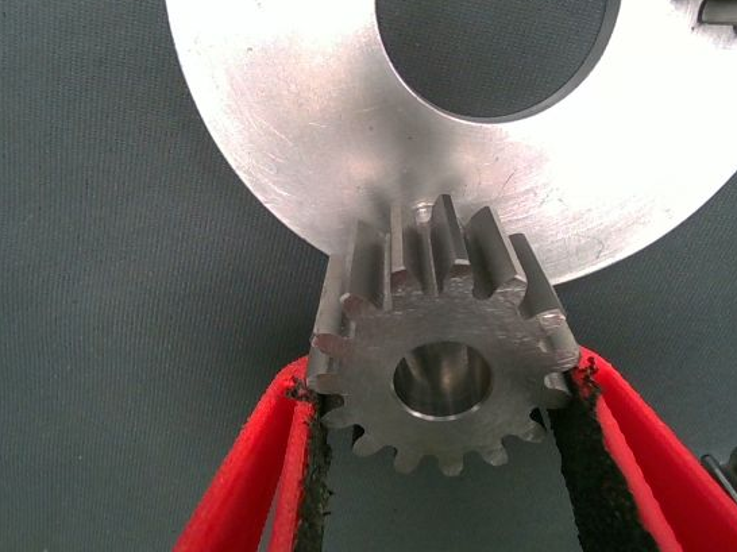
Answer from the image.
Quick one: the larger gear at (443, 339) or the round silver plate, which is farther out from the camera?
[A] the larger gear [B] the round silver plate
[B]
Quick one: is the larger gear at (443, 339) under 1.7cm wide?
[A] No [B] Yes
[A]
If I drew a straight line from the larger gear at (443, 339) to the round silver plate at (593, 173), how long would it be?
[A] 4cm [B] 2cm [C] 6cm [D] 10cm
[C]
